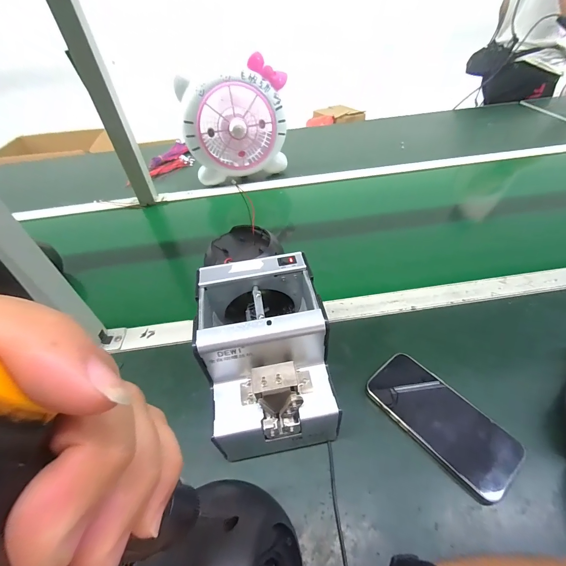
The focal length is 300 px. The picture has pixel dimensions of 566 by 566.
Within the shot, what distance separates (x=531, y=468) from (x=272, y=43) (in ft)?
7.571

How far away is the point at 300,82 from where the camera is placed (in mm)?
2054

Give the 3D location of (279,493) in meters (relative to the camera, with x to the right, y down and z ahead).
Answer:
(-0.004, 0.220, 0.311)

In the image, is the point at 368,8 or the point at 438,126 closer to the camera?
the point at 438,126

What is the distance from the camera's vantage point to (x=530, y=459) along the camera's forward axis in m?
0.314

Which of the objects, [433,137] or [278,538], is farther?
[433,137]

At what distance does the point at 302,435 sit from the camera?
31.6cm

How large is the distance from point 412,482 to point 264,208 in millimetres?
732

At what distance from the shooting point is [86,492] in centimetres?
7.0

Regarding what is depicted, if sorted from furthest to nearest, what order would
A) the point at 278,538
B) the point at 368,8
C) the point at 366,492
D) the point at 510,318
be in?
the point at 368,8 > the point at 510,318 > the point at 366,492 > the point at 278,538

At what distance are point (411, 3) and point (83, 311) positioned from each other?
2303mm

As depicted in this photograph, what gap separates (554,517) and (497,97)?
1.431 m

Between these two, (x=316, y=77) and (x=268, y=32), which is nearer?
(x=268, y=32)

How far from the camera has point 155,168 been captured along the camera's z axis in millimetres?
910

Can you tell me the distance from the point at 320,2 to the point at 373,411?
227.2 cm

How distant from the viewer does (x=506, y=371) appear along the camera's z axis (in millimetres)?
394

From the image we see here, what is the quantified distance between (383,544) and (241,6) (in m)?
2.286

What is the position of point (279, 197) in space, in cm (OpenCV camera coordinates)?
(-1.1, -25.3, 87.9)

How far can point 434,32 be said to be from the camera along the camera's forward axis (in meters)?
1.747

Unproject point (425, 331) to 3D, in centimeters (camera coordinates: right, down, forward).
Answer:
(21.0, 7.2, 44.0)

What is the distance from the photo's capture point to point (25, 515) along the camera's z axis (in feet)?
0.211

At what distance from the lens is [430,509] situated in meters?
0.293

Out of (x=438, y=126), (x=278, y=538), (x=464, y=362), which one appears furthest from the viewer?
(x=438, y=126)
